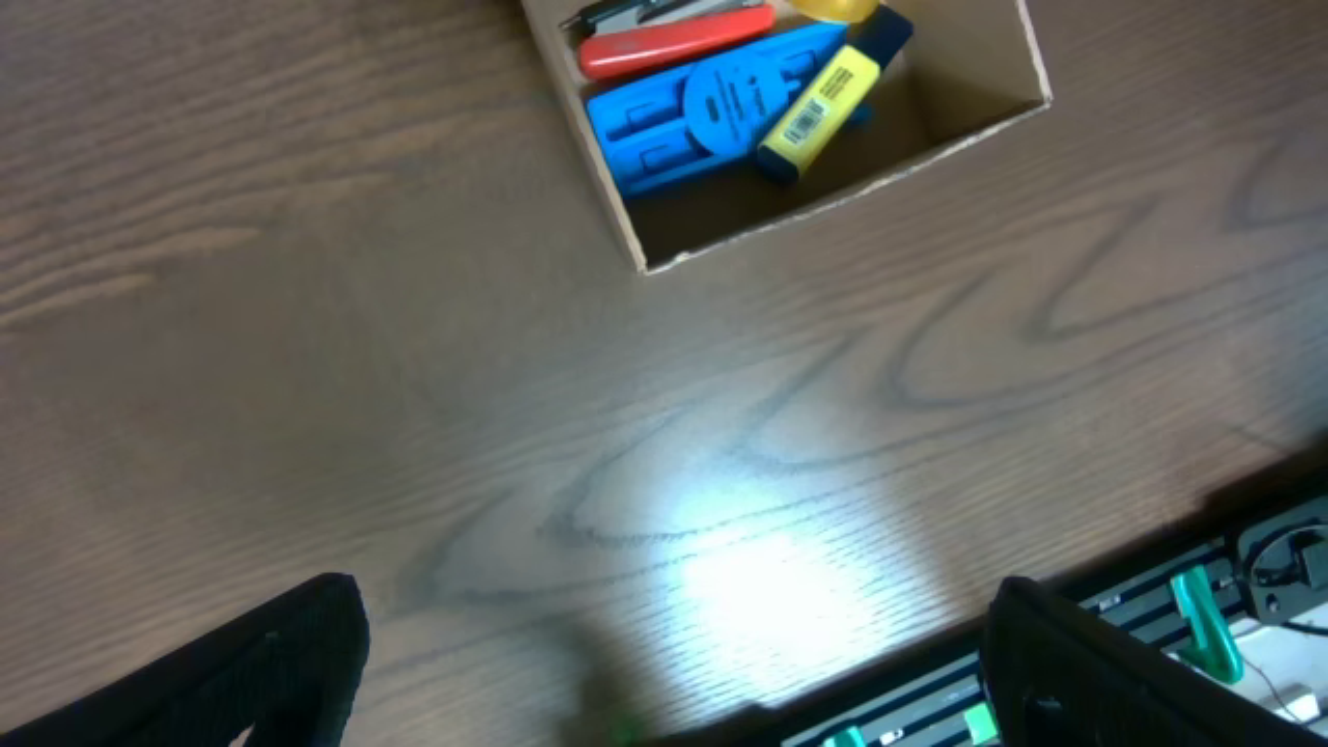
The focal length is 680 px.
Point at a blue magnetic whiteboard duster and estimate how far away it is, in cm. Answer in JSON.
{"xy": [685, 121], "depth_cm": 33.9}
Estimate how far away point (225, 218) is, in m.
0.352
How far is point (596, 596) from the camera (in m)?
0.399
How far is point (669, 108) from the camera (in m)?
0.346
